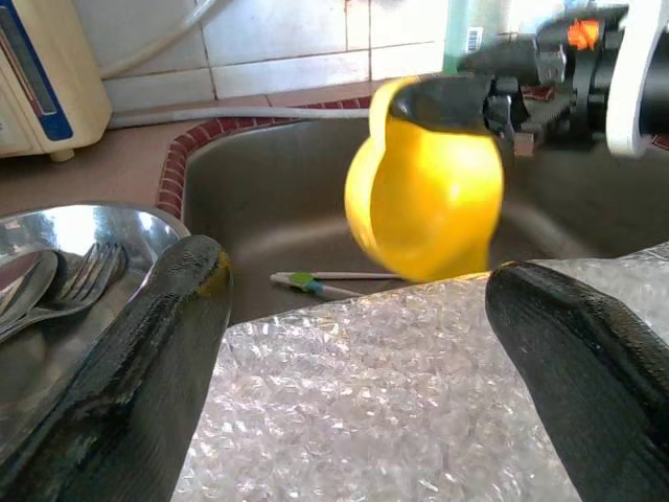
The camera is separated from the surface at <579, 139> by 7.7in.
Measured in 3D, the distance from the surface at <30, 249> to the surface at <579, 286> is 10.1in.
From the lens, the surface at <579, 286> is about 3.2in away.
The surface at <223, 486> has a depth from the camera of 4.4in.
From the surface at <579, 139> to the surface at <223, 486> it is 8.0in.
